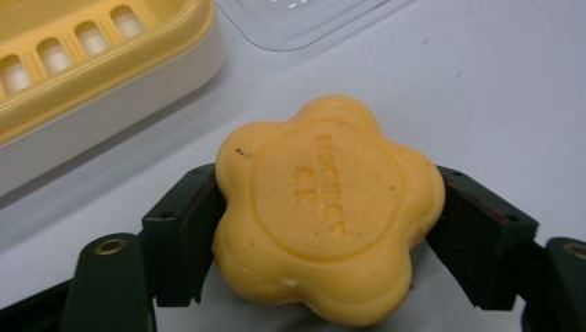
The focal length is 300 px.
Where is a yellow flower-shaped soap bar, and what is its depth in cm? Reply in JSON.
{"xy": [332, 191], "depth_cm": 6.5}
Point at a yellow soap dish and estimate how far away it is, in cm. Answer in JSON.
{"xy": [134, 38], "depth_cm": 9.6}
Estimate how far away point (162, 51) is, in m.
0.100
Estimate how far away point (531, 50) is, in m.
0.136
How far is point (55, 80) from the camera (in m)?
0.090
